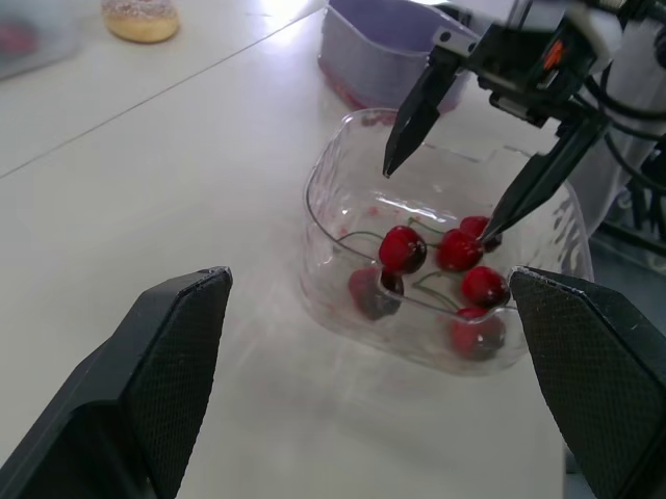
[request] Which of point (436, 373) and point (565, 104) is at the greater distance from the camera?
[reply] Point (436, 373).
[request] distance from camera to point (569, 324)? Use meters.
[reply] 0.077 m.
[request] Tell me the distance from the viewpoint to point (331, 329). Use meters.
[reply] 0.241 m.
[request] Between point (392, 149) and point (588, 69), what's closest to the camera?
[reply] Point (588, 69).
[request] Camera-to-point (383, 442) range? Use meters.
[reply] 0.201 m.
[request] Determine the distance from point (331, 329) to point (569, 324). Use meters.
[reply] 0.173 m.
